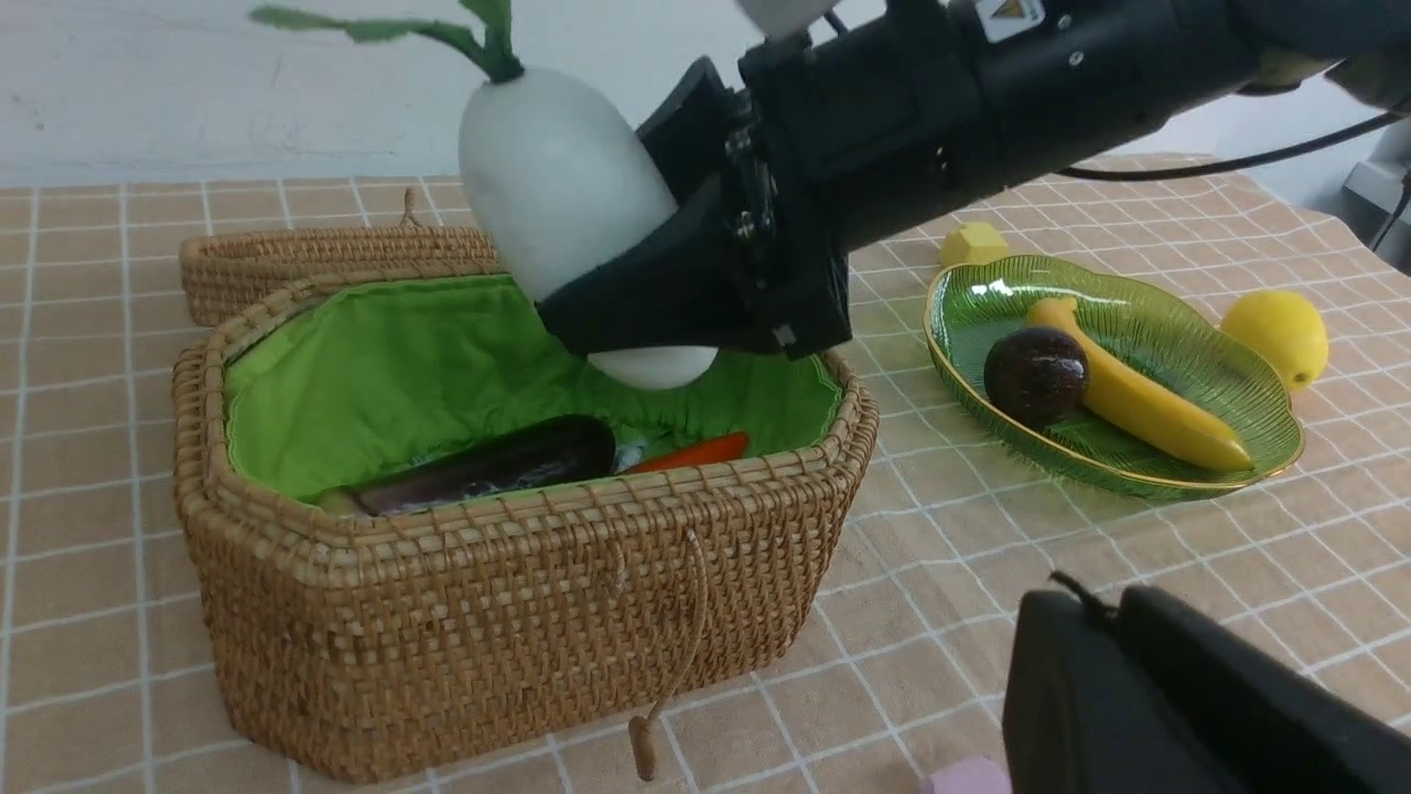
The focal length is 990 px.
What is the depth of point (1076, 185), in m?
1.046
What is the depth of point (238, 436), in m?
0.364
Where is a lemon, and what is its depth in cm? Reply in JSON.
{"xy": [1274, 330], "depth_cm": 70.5}
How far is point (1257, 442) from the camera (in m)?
0.627
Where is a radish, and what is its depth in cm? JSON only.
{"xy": [551, 188], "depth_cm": 32.1}
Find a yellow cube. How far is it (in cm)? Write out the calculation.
Location: (975, 244)
Opposite edges: (941, 246), (1003, 239)
Size in the image = √((1003 - 941)² + (246 - 239)²) = 62 px
Physical size ≈ 4.8 cm
Distance from the camera = focal length · physical size / size in the image = 990 · 4.8 / 62 = 76.6 cm
